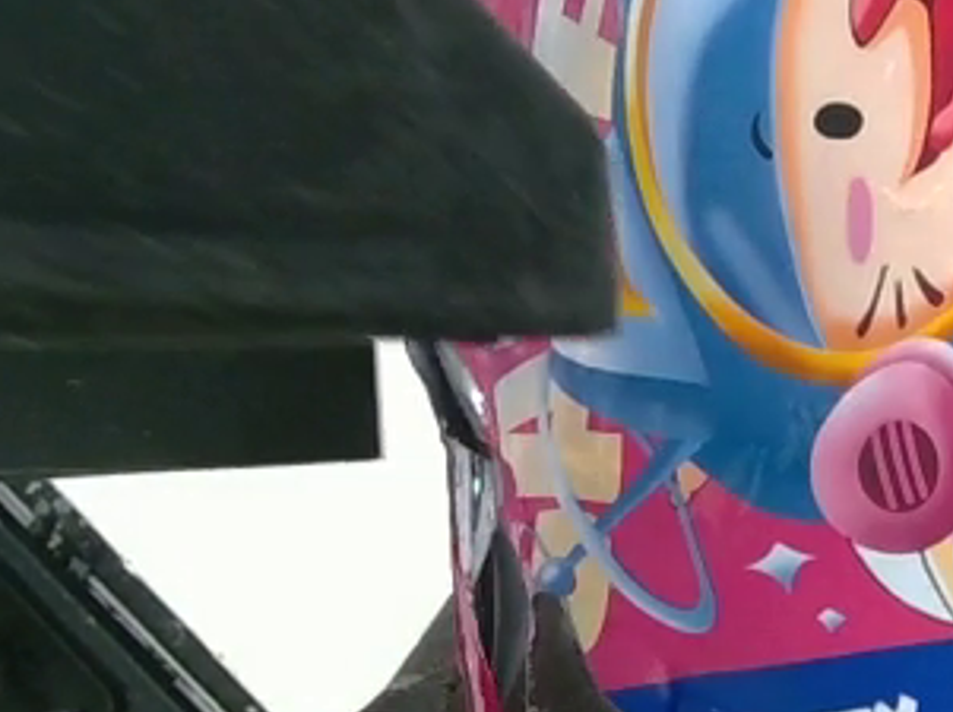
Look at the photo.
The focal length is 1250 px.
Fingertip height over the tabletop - 24.8 centimetres
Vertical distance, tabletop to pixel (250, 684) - 0.0 centimetres
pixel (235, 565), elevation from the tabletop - 0.0 centimetres
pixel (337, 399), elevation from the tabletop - 26.7 centimetres
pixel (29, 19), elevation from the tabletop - 33.6 centimetres
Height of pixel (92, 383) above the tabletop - 28.3 centimetres
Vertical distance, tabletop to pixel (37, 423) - 28.7 centimetres
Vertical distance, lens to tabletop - 38.2 centimetres
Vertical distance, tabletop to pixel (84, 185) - 33.5 centimetres
